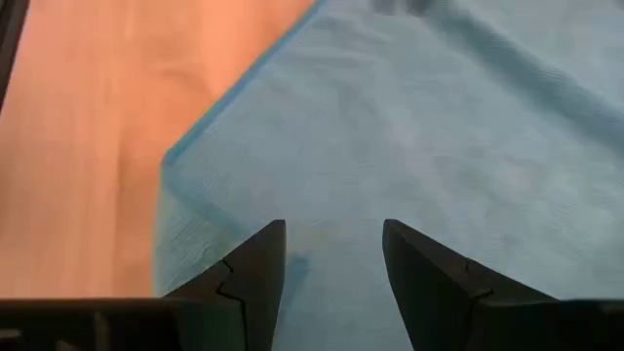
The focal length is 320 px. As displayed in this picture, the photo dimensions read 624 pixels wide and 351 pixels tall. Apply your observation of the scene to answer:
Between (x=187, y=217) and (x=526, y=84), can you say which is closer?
(x=187, y=217)

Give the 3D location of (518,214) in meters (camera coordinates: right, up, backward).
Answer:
(0.098, -0.017, -0.148)

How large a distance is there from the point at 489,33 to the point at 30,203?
275 millimetres

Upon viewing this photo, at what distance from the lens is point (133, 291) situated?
0.123 meters

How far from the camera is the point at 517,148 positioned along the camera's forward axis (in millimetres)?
166

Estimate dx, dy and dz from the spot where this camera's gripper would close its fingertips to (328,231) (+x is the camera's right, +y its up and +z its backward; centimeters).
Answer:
(-0.3, -0.5, -3.0)

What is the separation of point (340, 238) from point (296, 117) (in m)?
0.068

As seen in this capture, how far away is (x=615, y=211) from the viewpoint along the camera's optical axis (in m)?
0.153

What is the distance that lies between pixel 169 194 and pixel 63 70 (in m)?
0.104

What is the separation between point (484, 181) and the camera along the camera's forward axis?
15.6 cm

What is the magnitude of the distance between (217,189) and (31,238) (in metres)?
0.078

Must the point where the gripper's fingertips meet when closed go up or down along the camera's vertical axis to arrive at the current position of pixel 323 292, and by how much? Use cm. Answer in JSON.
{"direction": "down", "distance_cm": 2.7}

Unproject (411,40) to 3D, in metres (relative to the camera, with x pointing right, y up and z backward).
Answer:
(0.065, 0.088, -0.201)

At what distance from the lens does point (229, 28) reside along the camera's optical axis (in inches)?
7.72

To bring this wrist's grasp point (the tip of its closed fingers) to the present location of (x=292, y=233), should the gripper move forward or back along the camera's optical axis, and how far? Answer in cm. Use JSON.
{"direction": "forward", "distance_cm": 2.9}

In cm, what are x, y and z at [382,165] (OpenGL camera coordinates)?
(3.5, 0.6, -15.7)

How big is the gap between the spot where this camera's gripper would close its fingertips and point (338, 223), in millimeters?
32

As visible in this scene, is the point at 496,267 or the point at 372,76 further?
the point at 372,76

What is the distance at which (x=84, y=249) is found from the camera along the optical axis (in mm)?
130

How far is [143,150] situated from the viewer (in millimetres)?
153

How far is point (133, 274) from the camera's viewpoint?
0.126m

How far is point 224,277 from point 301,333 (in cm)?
6.9

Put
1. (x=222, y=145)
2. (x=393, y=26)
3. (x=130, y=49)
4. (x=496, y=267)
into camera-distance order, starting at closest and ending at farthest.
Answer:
(x=496, y=267)
(x=222, y=145)
(x=130, y=49)
(x=393, y=26)

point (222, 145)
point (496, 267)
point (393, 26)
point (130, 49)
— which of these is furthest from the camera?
point (393, 26)

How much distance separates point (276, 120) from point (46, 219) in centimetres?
11.2

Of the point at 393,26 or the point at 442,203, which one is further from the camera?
the point at 393,26

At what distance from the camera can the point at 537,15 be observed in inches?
8.74
